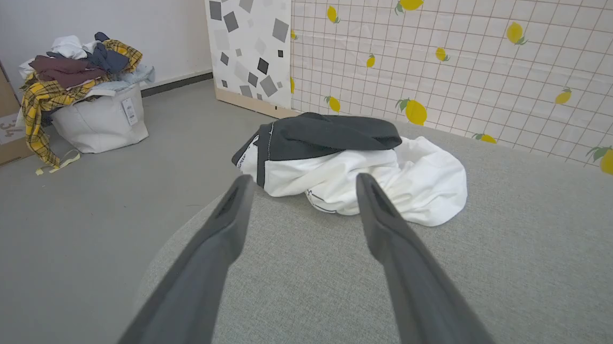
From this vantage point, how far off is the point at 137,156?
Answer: approx. 1098 mm
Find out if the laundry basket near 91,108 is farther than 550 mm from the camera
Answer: yes
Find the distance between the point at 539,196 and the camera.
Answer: approx. 338 mm
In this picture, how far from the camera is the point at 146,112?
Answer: approx. 1469 mm
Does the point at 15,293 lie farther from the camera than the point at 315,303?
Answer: yes
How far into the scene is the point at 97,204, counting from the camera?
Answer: approx. 857 mm
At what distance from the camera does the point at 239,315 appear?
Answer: approx. 227 mm
